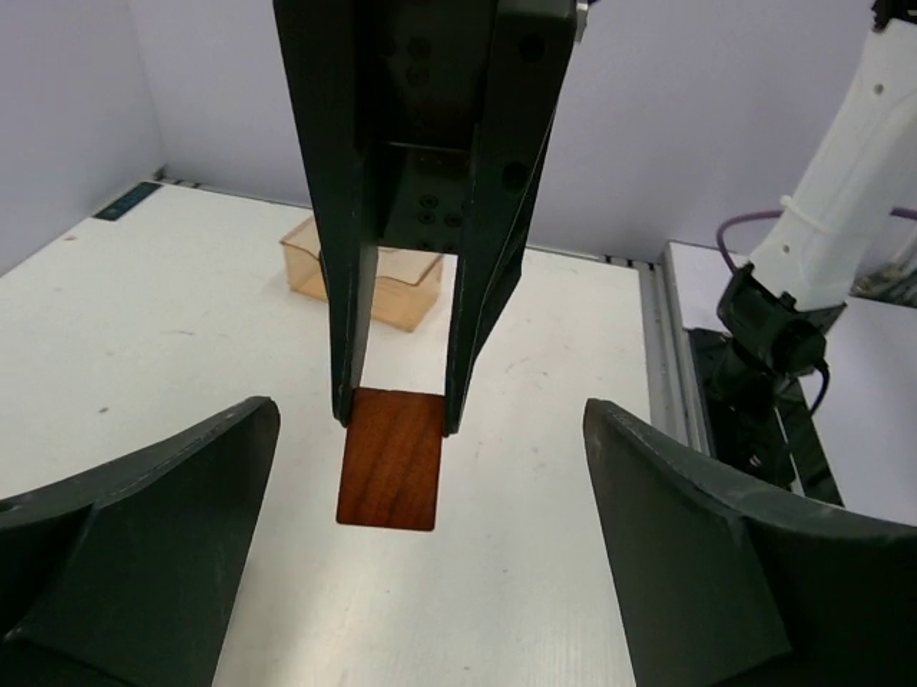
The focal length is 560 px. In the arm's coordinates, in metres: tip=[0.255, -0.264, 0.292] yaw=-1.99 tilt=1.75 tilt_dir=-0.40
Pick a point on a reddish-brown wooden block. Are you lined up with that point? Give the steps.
Reddish-brown wooden block: pixel (393, 450)
Where the gripper would land if lowered straight down: (422, 484)
Error right in the image ≈ -0.009 m
Error up in the image ≈ 0.009 m
Image right, in the arm's axes = (cos(yaw), sin(yaw)) = (cos(-1.99), sin(-1.99)) = (-0.407, -0.913)
Image up, in the arm's axes = (-sin(yaw), cos(yaw)) = (0.913, -0.407)
Move = error right · image right + error up · image up = -0.009 · (-0.407, -0.913) + 0.009 · (0.913, -0.407) = (0.012, 0.005) m
Target = tip + move = (0.255, -0.264) + (0.012, 0.005) = (0.267, -0.259) m
Length of the move = √(0.012² + 0.005²) = 0.013 m
Lined up (within 0.02 m)? 0.013 < 0.02, so yes
